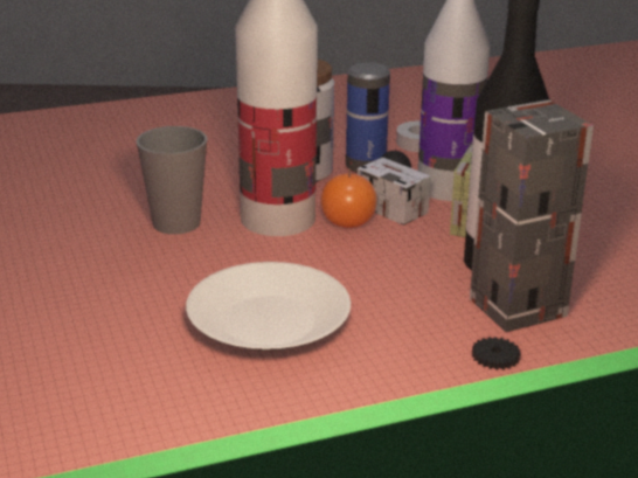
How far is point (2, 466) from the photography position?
0.895 metres

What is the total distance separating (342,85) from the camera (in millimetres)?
1678

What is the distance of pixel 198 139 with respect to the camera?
1248 mm

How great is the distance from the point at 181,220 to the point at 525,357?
42.5cm

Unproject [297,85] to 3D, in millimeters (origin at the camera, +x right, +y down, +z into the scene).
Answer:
(-23, -163, 1168)

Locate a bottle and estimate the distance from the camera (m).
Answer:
[277, 104], 1.171 m

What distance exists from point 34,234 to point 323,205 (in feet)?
1.082

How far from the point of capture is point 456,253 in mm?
1217

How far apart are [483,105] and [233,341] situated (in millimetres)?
343

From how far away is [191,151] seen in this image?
119.6 centimetres

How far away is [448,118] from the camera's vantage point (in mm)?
1282

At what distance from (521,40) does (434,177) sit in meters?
0.290

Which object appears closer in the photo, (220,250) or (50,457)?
(50,457)

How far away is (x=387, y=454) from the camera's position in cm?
66.2

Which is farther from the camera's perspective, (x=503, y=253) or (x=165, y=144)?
(x=165, y=144)

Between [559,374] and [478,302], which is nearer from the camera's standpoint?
[559,374]

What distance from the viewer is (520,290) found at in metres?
1.058

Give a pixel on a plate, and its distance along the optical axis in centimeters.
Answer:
(268, 305), 110.9 centimeters

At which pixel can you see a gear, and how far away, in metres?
(496, 353), 1.031 metres

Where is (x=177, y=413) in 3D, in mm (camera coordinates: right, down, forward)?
(-124, 152, 959)
